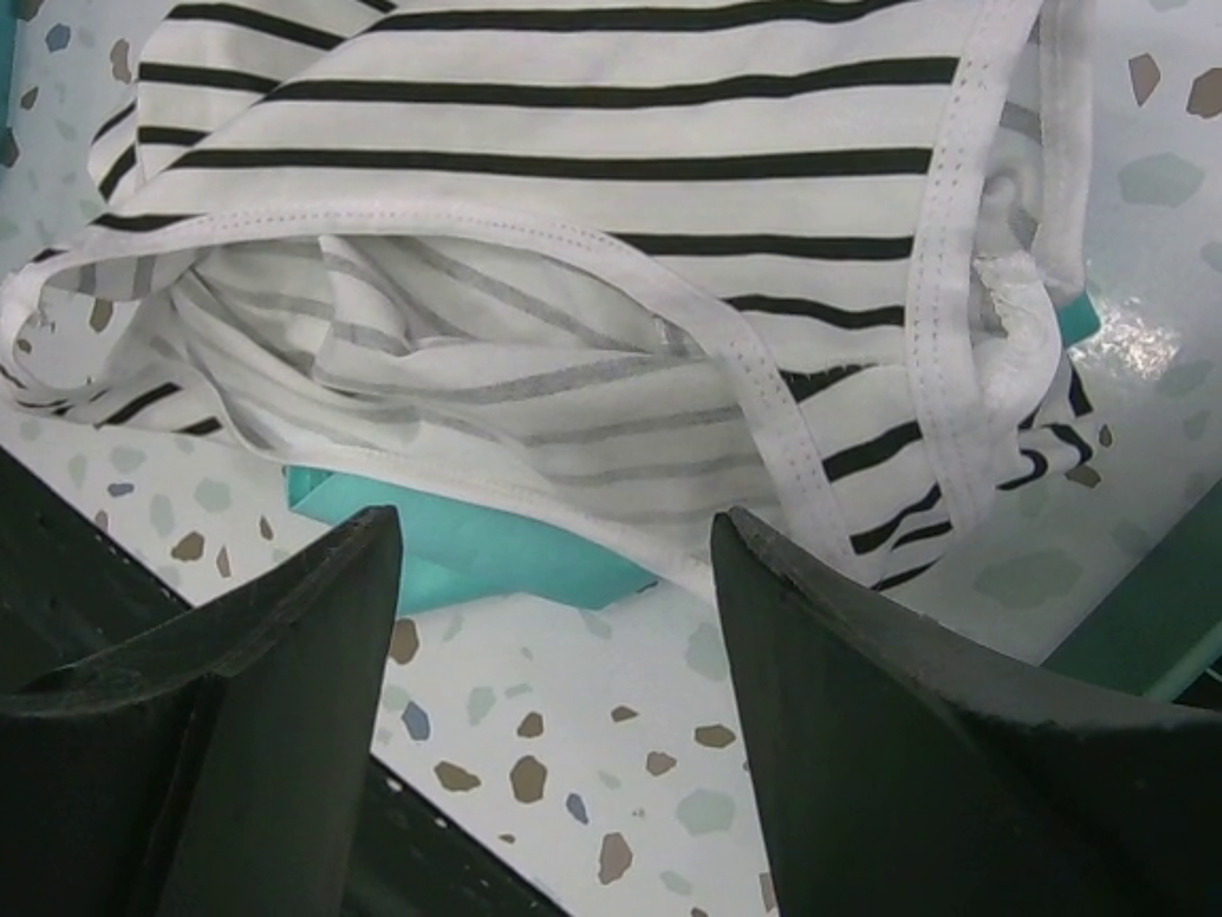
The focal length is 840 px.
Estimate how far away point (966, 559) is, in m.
0.25
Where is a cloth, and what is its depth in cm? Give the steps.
Position in the image: (612, 221)
Endpoints: (76, 240), (1079, 249)
Span in pixels = √((1079 - 76)² + (249 - 240)²) = 1003 px
True span ≈ 24.7 cm
Distance from the camera = focal length · true span / span in pixels = 840 · 24.7 / 1003 = 20.7 cm
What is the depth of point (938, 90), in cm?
16.4
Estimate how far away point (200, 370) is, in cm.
28.1
